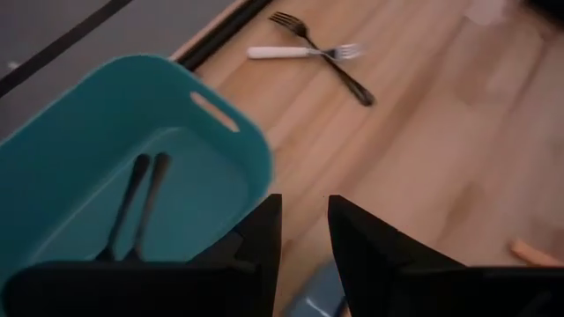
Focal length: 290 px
Could you estimate how far the point at (363, 264) is from the camera in inches? A rough figure will do. 3
The point at (239, 228) closer than 2 inches to the lens? No.
Figure out whether the point at (272, 47) or the point at (158, 93) is nearer the camera. point at (158, 93)
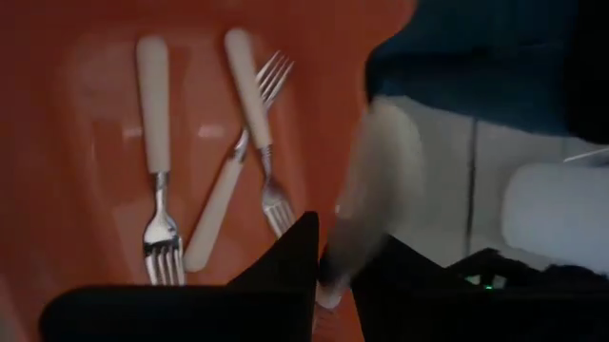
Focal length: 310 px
Could you estimate how far the point at (128, 44) is from the camera in inches? A rough figure will do. 8
The point at (129, 19) closer than 17 inches to the lens? Yes.
Figure out whether the point at (234, 60) or the point at (79, 51) is nearer the camera. point at (79, 51)
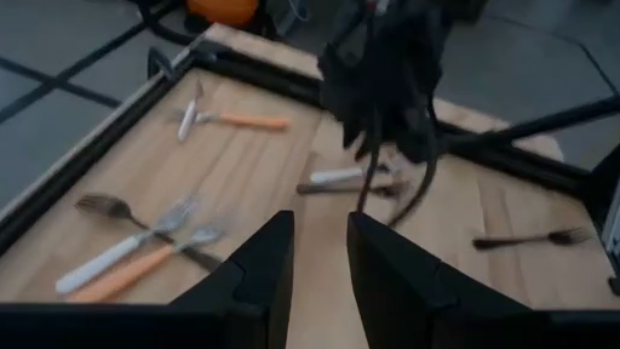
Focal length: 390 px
Could you estimate how far the point at (577, 43) is from the camera in inches? A rough figure will do. 170
The point at (144, 61) closer than 40 inches to the lens? No.
Figure out whether the point at (125, 293) or the point at (142, 73) is nearer the camera. point at (125, 293)
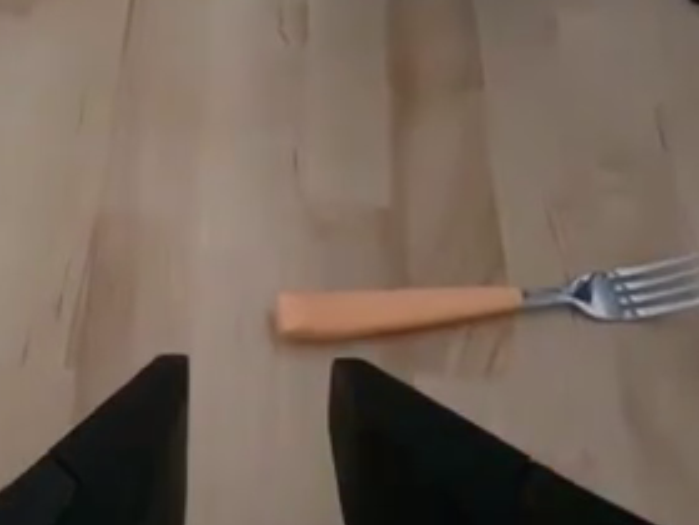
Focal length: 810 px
Could you estimate how far the point at (31, 421) is from the camera in inches? A rough figure will do. 11
The point at (697, 233) closer than 7 inches to the lens? No.
Figure out whether the point at (682, 18) or the point at (255, 468) is nearer the camera. point at (255, 468)
